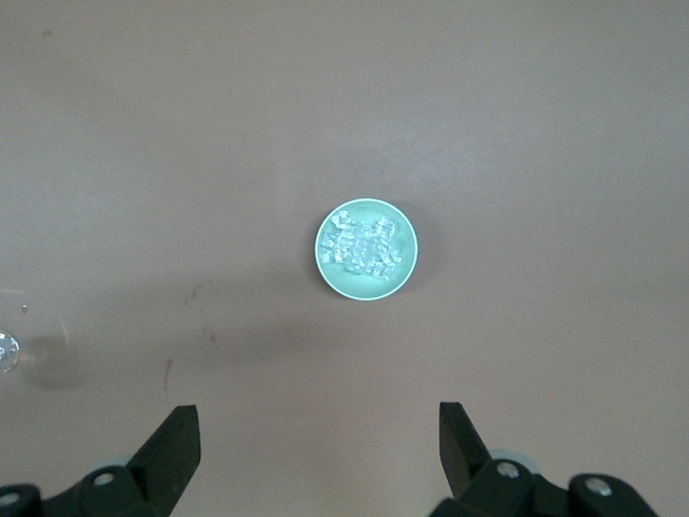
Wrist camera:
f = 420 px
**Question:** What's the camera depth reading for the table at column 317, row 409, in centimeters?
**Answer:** about 63.2 centimetres

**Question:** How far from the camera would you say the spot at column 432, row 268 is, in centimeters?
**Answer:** about 60.4 centimetres

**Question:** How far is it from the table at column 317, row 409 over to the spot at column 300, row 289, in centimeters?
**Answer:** about 18.8 centimetres

